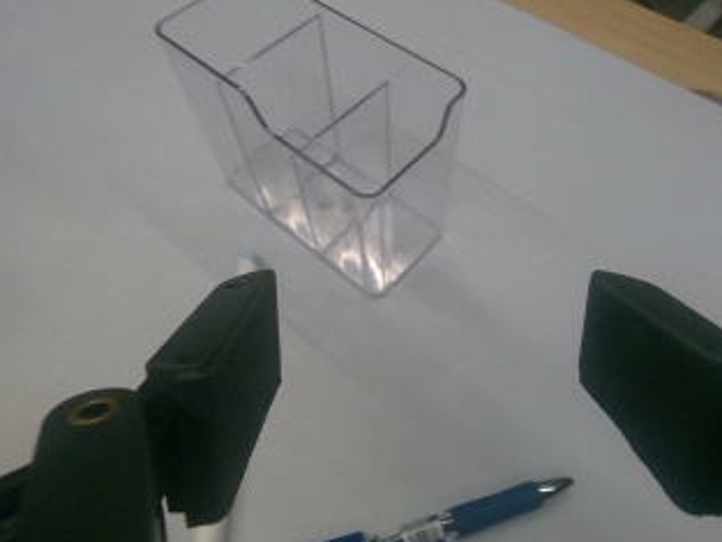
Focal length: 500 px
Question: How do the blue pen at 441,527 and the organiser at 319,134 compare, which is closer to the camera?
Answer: blue pen

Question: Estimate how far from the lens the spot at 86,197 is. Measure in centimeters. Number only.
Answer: 30.4

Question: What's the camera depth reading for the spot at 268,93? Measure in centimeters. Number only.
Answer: 24.5

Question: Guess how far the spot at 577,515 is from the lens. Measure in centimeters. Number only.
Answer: 20.4

